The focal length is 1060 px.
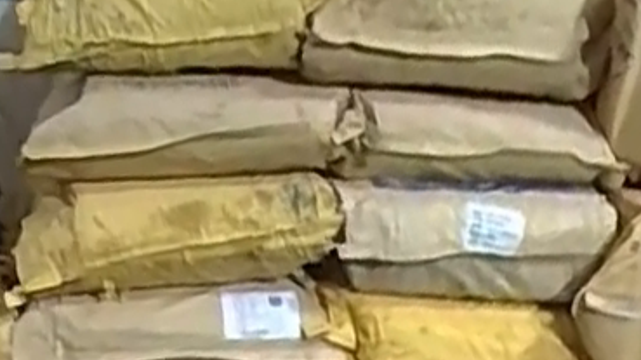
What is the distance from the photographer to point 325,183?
4.536ft

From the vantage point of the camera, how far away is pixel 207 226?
51.54 inches

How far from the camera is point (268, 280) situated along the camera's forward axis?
1.387 metres

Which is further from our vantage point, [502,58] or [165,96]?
[502,58]

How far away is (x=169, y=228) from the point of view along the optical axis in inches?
50.97

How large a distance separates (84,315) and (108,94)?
0.927 ft

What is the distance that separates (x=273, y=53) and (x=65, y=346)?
18.38 inches

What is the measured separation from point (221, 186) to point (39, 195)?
249mm

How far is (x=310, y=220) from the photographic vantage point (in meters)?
1.352

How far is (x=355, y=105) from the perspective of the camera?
138.0 cm

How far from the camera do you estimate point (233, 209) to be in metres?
1.323

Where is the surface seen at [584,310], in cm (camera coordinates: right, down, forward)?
(33.6, 16.6, 137.9)

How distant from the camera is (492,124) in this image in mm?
1404

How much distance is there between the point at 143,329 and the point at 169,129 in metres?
0.278

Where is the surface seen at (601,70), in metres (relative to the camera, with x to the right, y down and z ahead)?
(0.363, -0.142, 1.408)

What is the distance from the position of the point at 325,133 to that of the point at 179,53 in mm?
213

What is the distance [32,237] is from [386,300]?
47.2cm

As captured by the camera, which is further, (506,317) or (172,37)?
(506,317)

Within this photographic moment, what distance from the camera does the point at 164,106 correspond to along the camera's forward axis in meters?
1.262

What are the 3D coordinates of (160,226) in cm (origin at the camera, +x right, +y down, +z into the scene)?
(-19.6, 5.7, 129.3)
